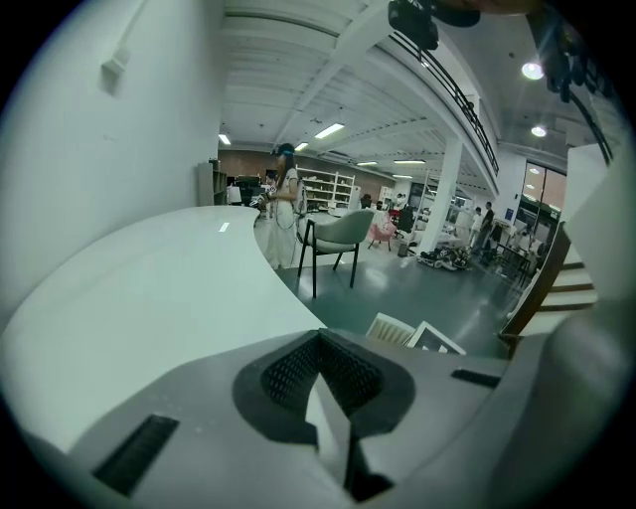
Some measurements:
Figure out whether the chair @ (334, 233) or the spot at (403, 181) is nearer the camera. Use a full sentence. Of the spot at (403, 181) and the chair @ (334, 233), the shallower in depth is the chair @ (334, 233).
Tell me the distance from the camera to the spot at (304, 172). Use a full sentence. The spot at (304, 172) lies at roughly 4.88 m from the camera.
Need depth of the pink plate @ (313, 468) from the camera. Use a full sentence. I can't tell, because I don't see any pink plate.
